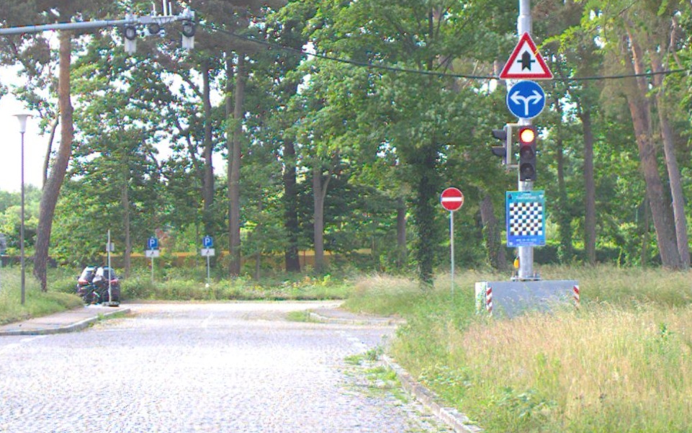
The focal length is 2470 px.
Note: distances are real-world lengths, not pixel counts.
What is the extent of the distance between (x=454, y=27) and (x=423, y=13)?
1.07 meters

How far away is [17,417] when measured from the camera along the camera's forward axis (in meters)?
23.9

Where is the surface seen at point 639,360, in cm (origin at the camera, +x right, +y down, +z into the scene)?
(266, 130, 2253)

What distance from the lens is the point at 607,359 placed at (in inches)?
879

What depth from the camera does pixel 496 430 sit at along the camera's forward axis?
21793 millimetres

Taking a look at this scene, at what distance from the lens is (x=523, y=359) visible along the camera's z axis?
23.7 meters

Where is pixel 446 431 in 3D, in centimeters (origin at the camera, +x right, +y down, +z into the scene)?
(93, 198, 2292)

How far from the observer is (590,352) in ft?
75.0

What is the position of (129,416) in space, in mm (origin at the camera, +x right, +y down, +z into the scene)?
(-2058, 1884, 23365)

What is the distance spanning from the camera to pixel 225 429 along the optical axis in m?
21.6

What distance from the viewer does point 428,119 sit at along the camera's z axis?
66719mm

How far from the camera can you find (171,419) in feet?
75.2

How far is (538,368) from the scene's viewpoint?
2298 cm
